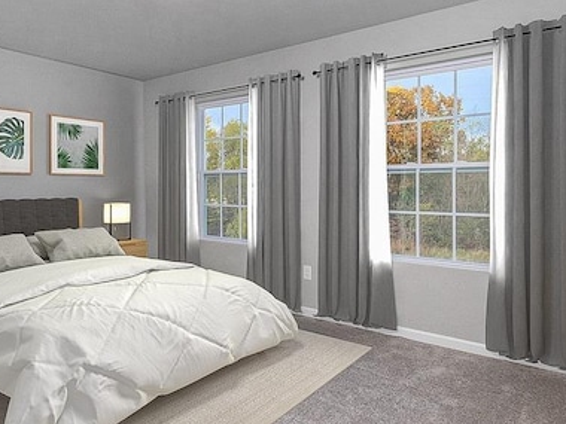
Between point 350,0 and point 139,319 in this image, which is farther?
point 350,0

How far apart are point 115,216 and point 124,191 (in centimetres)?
57

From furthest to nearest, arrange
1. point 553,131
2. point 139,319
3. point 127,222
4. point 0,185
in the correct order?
point 127,222
point 0,185
point 553,131
point 139,319

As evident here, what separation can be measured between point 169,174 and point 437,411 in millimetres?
3682

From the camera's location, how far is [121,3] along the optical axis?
3.20 meters

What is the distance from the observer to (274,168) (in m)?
4.33

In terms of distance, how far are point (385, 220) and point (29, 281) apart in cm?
261

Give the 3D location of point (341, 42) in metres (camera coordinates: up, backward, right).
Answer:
(1.49, -3.98, 0.51)

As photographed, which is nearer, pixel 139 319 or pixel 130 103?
pixel 139 319

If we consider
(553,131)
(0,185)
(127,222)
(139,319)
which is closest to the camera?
(139,319)

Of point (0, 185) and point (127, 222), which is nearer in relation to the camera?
point (0, 185)

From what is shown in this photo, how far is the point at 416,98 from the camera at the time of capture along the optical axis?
3.72m

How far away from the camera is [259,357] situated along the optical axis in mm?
3191

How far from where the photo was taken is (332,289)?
404 centimetres

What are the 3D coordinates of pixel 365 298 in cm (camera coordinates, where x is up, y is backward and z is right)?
(-71, -386, 68)

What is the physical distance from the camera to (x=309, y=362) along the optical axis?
10.3 ft

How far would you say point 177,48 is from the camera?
4.26 metres

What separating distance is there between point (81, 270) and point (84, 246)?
3.64ft

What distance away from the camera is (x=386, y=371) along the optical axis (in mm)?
3052

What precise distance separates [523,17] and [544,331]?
210 centimetres

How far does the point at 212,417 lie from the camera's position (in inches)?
94.8

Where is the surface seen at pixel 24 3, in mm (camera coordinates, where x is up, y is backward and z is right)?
(1495, -3151, -1855)

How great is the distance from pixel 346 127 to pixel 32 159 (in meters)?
3.08
